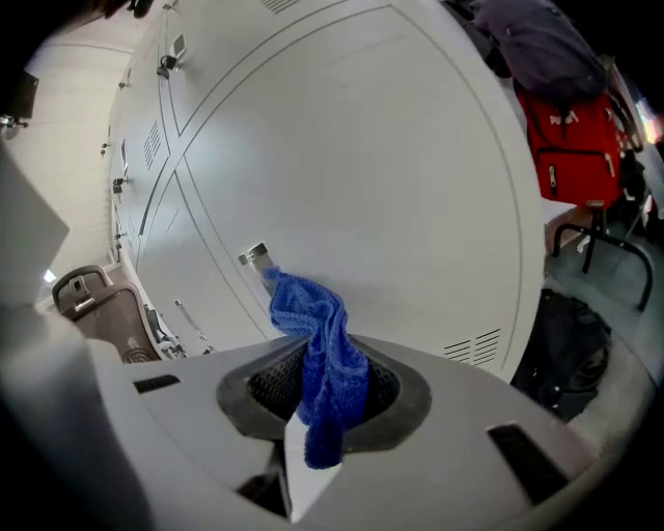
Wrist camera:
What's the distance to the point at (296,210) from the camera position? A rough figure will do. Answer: Approx. 12 cm.
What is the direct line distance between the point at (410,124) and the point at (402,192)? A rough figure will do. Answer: Approx. 5 cm.
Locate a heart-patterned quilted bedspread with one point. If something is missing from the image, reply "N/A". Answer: N/A
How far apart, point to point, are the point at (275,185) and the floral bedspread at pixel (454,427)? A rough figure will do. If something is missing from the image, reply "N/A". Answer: N/A
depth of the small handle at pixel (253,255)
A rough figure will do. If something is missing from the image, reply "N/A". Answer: Approx. 15 cm.
